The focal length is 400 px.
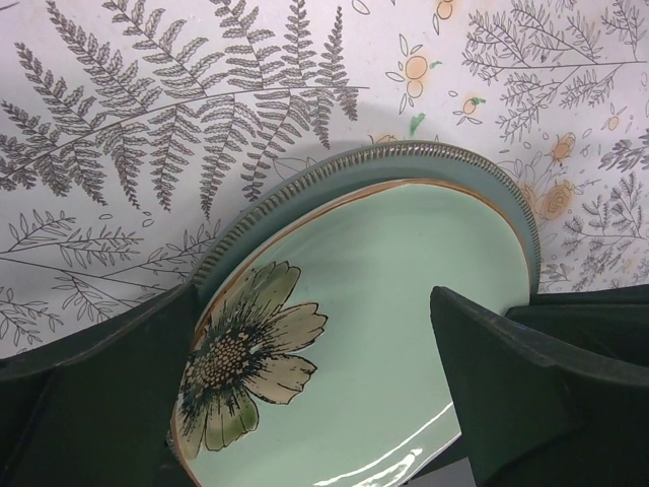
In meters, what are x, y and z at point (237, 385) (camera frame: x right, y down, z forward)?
(-0.036, 0.063, 0.180)

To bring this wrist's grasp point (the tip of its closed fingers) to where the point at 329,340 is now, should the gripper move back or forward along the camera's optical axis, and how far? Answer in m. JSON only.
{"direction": "forward", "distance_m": 0.051}

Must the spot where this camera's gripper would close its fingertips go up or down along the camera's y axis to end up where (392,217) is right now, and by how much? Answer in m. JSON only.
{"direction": "up", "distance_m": 0.031}

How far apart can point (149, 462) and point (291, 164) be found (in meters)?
0.134

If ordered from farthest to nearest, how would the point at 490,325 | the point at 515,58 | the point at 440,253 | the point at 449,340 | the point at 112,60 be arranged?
the point at 515,58
the point at 440,253
the point at 112,60
the point at 449,340
the point at 490,325

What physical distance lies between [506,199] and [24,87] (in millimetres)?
209

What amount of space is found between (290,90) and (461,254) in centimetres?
11.6

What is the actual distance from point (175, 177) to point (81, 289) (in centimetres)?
6.6

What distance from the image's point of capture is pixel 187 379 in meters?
0.159

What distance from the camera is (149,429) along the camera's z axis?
0.354ft

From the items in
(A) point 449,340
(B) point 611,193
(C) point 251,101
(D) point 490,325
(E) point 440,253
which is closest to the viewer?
(D) point 490,325

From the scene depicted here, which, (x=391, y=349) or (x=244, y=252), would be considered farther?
(x=391, y=349)

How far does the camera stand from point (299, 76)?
6.98 inches

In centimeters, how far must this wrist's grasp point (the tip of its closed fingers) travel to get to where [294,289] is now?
2.6

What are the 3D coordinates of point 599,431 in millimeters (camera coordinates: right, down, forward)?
(44, 28, 61)

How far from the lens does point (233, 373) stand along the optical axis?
176mm

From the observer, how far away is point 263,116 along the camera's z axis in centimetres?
17.8

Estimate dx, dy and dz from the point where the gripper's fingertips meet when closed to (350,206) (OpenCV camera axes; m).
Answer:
(0.015, -0.034, 0.007)

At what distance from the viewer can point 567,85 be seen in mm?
243

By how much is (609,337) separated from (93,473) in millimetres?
231

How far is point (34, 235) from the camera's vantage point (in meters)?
0.160

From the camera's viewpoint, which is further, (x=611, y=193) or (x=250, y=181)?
(x=611, y=193)

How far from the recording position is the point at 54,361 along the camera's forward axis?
0.076m

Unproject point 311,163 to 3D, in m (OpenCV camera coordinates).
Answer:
(-0.002, -0.041, 0.196)

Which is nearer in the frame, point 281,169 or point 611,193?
point 281,169

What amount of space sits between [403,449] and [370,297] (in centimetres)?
11.7

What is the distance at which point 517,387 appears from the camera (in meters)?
0.085
